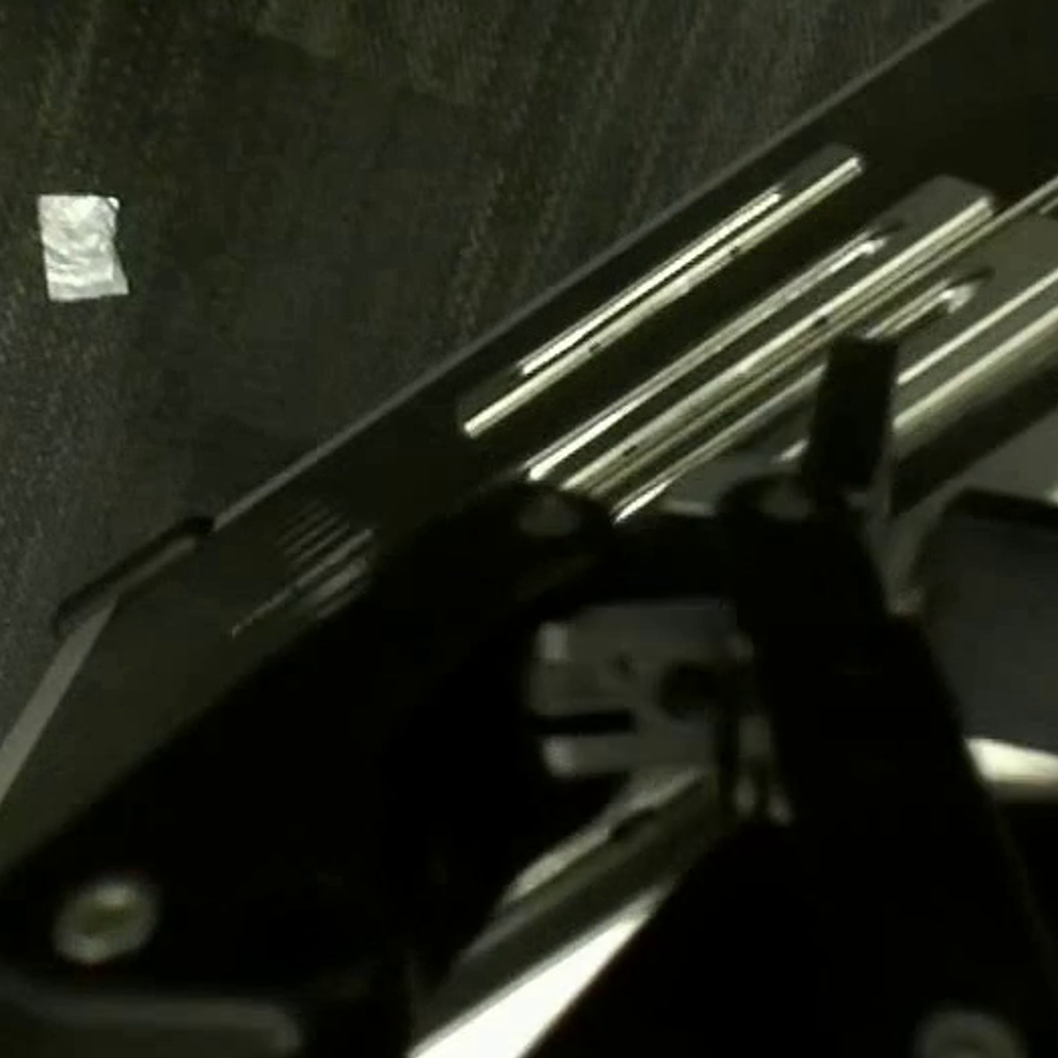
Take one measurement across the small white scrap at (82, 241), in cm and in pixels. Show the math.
True size ≈ 7.4 cm
Edge pixels: (77, 192), (90, 301)
Size in pixels = sqrt((90 - 77)^2 + (301 - 192)^2) = 110 px
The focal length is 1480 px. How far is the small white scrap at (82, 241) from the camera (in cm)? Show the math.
Depth = focal length * true size / size in pixels = 1480 * 7.4 / 110 = 99.6 cm
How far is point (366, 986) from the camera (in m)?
0.09
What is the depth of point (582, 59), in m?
1.02
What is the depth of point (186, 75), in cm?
100.4
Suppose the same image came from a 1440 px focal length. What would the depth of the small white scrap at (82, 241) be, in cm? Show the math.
Depth = focal length * true size / size in pixels = 1440 * 7.4 / 110 = 96.9 cm
